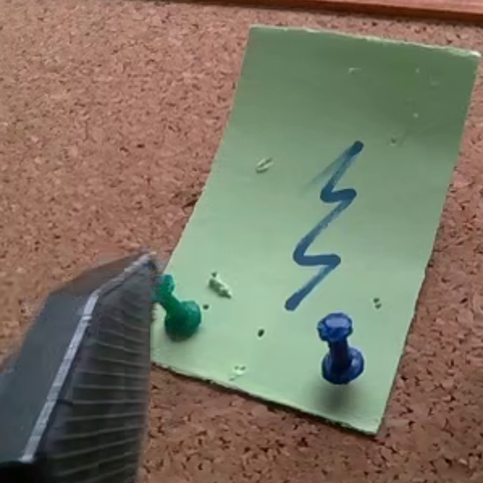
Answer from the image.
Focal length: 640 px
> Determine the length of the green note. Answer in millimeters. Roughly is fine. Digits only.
76
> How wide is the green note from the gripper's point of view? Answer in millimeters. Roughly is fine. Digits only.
50
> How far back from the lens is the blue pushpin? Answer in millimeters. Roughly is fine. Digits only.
105
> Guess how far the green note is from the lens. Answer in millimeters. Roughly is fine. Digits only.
135
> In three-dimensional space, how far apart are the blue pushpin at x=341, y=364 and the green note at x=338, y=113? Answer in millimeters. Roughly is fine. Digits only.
56
